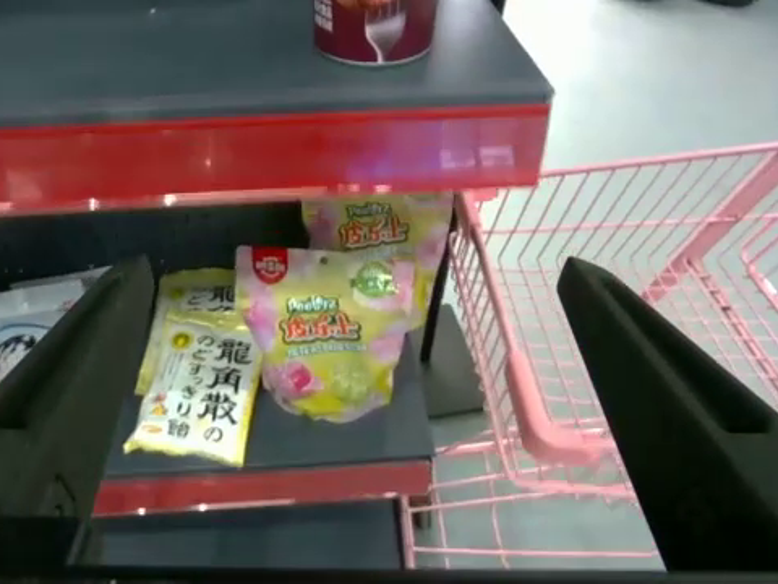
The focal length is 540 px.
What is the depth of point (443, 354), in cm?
123.5
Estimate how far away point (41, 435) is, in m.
0.07
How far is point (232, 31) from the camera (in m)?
0.31
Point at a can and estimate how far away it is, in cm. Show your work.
Pixel: (373, 33)
Edge pixels: (315, 33), (431, 33)
Size in the image = 431 - 315 = 116 px
Actual size: about 5.9 cm
Depth = focal length * actual size / size in the image = 540 * 5.9 / 116 = 27.5 cm
